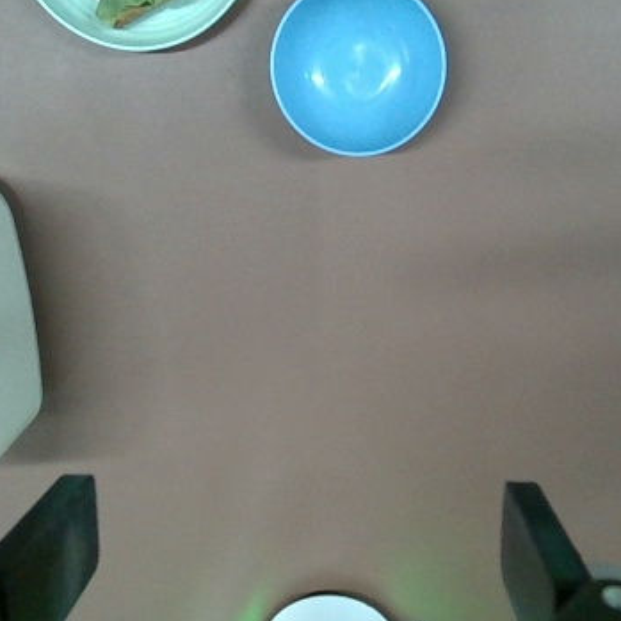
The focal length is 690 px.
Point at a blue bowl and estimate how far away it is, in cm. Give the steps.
Position in the image: (360, 64)
Opposite edges: (271, 65), (445, 65)
Size in pixels = 445 − 271 = 174 px
Physical size ≈ 13.5 cm
Distance = focal length × physical size ÷ size in pixels = 690 × 13.5 ÷ 174 = 53.5 cm
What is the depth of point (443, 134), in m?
0.59
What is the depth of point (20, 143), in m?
0.60
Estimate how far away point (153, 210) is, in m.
0.61
